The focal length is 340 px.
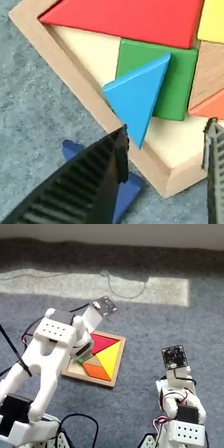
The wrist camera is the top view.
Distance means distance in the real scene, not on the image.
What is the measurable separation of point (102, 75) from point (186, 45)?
1.73 inches

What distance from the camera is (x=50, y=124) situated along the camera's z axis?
0.185m

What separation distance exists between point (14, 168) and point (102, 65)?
8.0 cm

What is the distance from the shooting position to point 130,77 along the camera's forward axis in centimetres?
15.1

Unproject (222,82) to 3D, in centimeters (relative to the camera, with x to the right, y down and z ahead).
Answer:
(4.9, -1.3, 15.0)

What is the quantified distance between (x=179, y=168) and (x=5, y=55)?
0.104 metres

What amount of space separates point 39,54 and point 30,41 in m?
0.012

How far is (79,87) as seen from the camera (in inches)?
6.49

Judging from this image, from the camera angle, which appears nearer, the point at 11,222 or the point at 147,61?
the point at 11,222

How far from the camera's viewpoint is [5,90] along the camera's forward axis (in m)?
0.182

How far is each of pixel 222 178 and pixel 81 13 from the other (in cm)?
9.4

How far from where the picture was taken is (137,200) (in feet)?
0.643

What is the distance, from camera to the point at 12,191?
0.677ft

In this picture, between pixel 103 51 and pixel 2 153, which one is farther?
pixel 2 153

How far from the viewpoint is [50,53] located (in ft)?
0.527

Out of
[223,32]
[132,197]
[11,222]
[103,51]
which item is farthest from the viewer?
[132,197]

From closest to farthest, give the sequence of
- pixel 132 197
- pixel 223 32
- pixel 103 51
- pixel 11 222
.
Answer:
pixel 11 222 < pixel 223 32 < pixel 103 51 < pixel 132 197

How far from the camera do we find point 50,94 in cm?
17.8

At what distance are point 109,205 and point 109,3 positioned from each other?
84 millimetres

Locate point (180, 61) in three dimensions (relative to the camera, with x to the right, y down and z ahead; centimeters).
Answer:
(3.0, -2.2, 15.0)

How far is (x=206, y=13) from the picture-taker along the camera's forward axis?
140mm

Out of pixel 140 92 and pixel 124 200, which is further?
pixel 124 200

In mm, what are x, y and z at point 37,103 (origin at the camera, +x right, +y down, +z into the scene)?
(-38, -4, 182)
